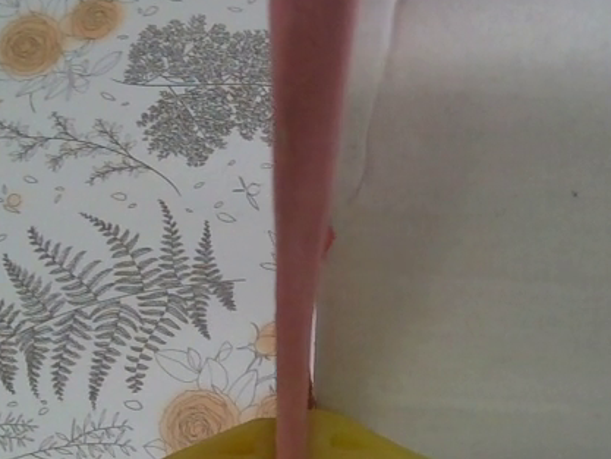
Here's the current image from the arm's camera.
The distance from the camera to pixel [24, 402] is 11.2 in.
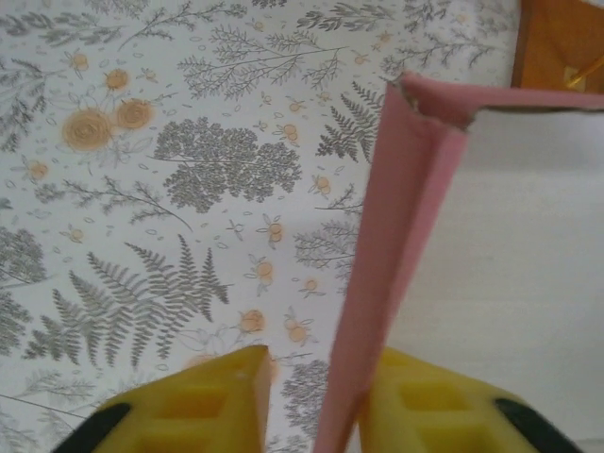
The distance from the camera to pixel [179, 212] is 12.5 in.
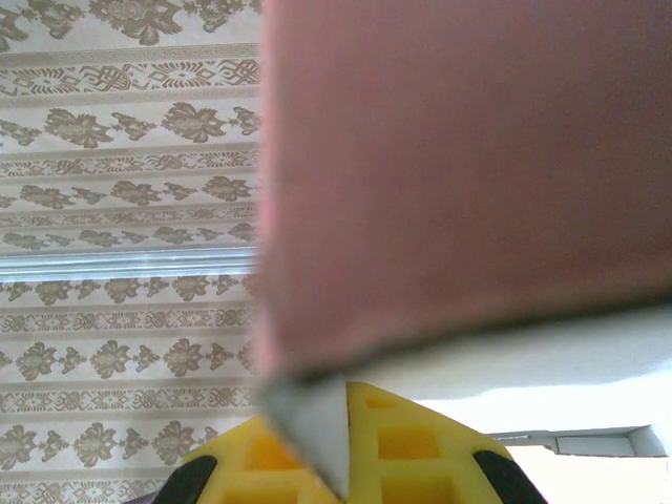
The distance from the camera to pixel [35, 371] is 29.1 in.
